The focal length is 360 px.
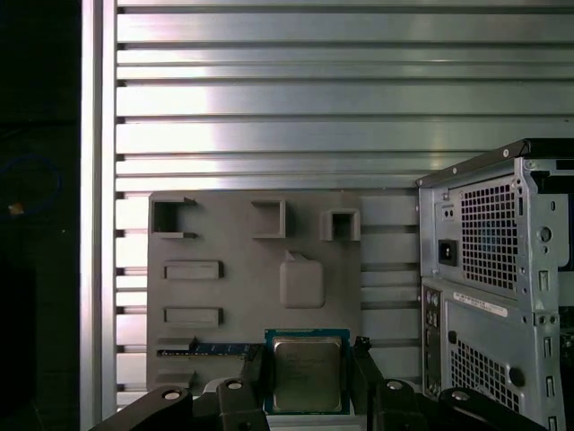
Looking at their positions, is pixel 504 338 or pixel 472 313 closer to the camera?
pixel 504 338

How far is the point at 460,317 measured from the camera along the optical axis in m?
0.286

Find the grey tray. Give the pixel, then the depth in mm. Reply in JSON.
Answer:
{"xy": [225, 295], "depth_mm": 364}

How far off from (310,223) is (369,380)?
10.01 inches

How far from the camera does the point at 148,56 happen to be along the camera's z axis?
380 mm

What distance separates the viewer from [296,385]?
14.9 centimetres

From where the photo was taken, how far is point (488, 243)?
27.1 cm

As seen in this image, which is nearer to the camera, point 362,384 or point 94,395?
point 362,384

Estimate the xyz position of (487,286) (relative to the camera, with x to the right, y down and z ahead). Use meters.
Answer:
(0.155, 0.051, 0.271)

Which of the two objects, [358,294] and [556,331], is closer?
[556,331]

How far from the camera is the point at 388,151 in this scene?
0.379 metres

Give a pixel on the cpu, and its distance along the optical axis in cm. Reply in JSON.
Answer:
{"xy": [307, 373], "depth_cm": 14.9}

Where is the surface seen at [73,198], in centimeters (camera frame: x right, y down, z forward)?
(-73.2, -7.4, 121.8)

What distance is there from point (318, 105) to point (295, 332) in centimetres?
28.4

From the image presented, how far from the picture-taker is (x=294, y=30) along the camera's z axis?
1.251 feet

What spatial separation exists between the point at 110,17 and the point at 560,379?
497 millimetres

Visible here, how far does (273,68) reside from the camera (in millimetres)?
380

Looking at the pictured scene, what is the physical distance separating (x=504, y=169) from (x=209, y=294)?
0.281 meters

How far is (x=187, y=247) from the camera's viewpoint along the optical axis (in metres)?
0.366
